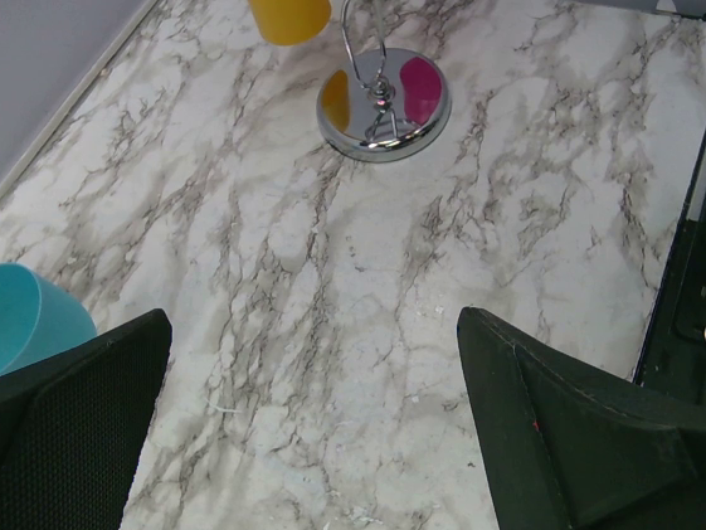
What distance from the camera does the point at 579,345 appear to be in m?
0.417

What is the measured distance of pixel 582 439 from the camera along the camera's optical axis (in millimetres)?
79

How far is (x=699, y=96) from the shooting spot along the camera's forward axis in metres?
0.491

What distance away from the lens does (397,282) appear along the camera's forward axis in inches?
18.34

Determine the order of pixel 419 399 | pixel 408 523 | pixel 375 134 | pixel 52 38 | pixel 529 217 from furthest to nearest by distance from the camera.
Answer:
pixel 52 38, pixel 375 134, pixel 529 217, pixel 419 399, pixel 408 523

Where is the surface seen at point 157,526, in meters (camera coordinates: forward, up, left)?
(0.413, -0.222, 0.166)

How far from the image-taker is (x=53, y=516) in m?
0.086

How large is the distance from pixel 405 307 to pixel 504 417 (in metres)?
0.342

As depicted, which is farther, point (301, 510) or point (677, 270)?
point (677, 270)

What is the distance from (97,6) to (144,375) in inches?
28.26

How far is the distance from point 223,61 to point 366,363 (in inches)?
17.12

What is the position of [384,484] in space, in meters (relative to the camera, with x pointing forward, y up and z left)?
(0.399, -0.176, -0.025)

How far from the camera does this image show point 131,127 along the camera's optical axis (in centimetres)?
60.7

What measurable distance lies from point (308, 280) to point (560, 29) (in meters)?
0.400

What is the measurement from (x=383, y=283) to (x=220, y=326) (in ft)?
0.534

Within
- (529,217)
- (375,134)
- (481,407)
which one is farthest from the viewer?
(375,134)

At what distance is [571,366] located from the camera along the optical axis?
0.320 ft

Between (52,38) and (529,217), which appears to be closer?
(529,217)

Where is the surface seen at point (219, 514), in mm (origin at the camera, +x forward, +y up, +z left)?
(410, -208, 112)

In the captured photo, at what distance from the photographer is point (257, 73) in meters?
0.606

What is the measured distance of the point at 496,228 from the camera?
47.1 cm

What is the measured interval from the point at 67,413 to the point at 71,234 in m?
0.543

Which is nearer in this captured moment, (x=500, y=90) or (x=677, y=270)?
(x=677, y=270)
